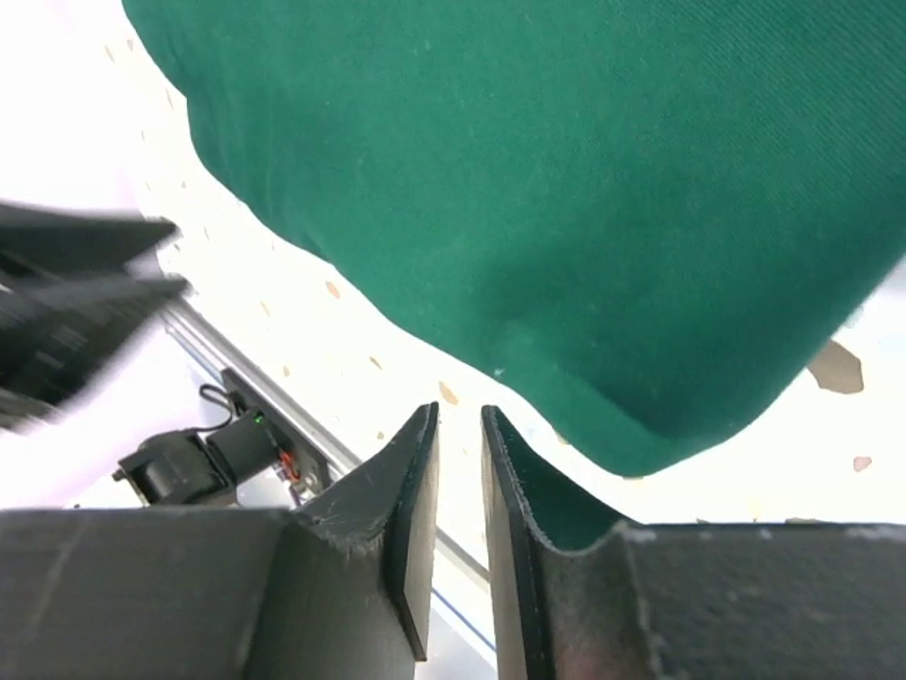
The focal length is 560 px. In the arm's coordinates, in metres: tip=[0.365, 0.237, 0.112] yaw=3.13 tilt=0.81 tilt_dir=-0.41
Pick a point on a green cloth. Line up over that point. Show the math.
Green cloth: at (627, 204)
Spot straight below the gripper: (533, 366)
Error right in the image ≈ 0.023 m
Error up in the image ≈ 0.056 m
Image right, in the arm's axes = (cos(yaw), sin(yaw)) = (cos(3.13), sin(3.13)) = (-1.000, 0.012)
Image up, in the arm's axes = (-sin(yaw), cos(yaw)) = (-0.012, -1.000)
Move = error right × image right + error up × image up = 0.023 × (-1.000, 0.012) + 0.056 × (-0.012, -1.000) = (-0.024, -0.056) m
Target = tip + move = (0.365, 0.237) + (-0.024, -0.056) = (0.341, 0.181) m
Distance to move = √((-0.024)² + (-0.056)²) = 0.061 m
Lined up before the move (within 0.02 m)? 0.061 ≥ 0.02, so no
